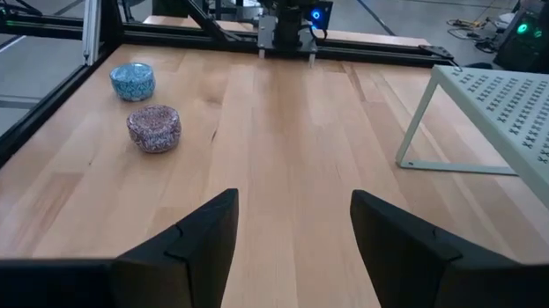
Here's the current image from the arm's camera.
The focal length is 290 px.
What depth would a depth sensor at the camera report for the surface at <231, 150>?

About 37.8 cm

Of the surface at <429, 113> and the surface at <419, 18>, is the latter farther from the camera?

Yes

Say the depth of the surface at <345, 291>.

About 25.5 cm

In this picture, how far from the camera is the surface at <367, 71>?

About 60.1 cm

